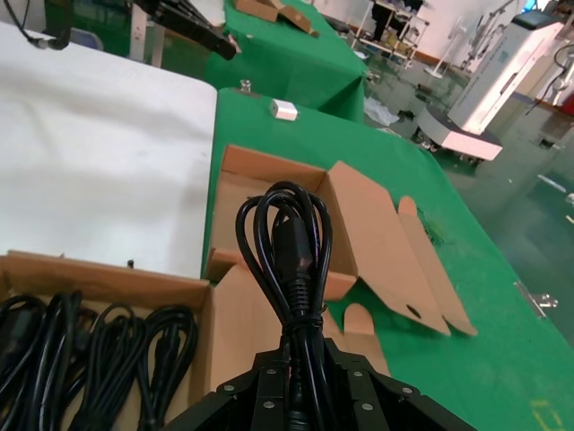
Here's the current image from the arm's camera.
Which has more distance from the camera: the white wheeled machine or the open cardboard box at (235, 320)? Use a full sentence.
Comparing the white wheeled machine and the open cardboard box at (235, 320), the more distant object is the white wheeled machine.
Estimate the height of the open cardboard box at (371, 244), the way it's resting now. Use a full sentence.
In this pose, the height of the open cardboard box at (371, 244) is 0.054 m.
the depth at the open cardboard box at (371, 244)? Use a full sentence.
In this image, the depth of the open cardboard box at (371, 244) is roughly 0.520 m.
